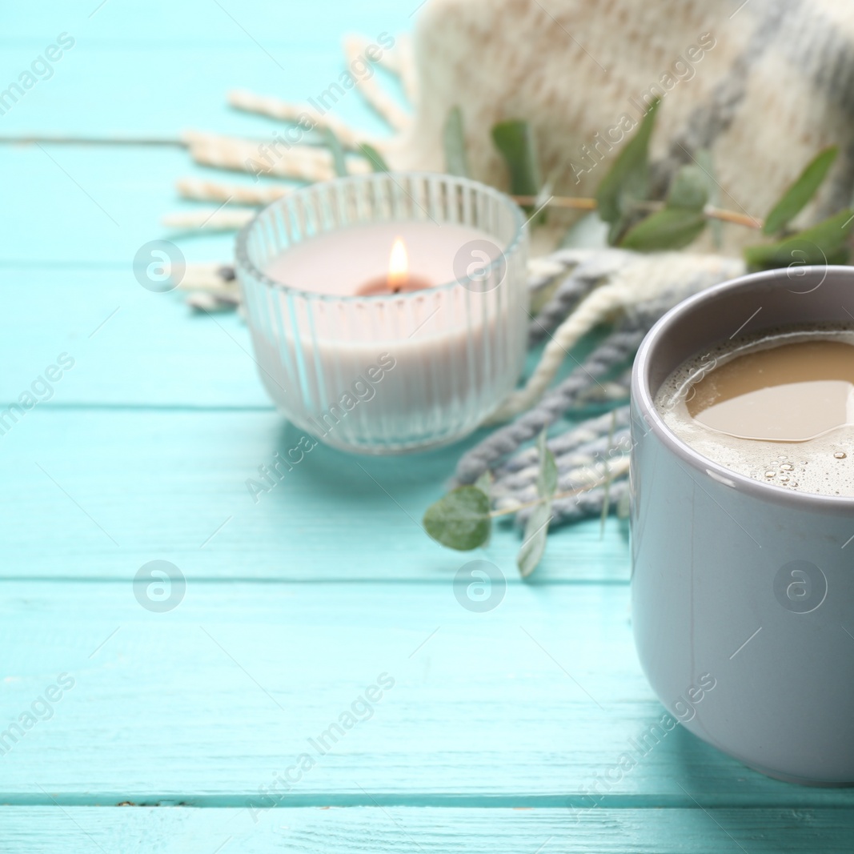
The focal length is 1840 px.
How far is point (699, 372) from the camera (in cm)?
41.8
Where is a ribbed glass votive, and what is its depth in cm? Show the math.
Position in the image: (397, 332)
Edge pixels: (254, 339), (525, 288)
Apparent size = sqrt((525 - 254)^2 + (339 - 288)^2) = 276 px
Physical size: about 7.6 cm
Depth = focal length * physical size / apparent size = 1840 * 7.6 / 276 = 50.7 cm
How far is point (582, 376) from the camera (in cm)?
53.1
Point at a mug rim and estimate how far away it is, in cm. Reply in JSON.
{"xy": [847, 503], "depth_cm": 35.9}
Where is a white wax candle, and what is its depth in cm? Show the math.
Position in the image: (390, 333)
Edge pixels: (260, 356), (524, 313)
Apparent size = sqrt((524 - 260)^2 + (356 - 313)^2) = 267 px
Physical size: about 7.3 cm
Depth = focal length * physical size / apparent size = 1840 * 7.3 / 267 = 50.3 cm
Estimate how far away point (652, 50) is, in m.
0.580
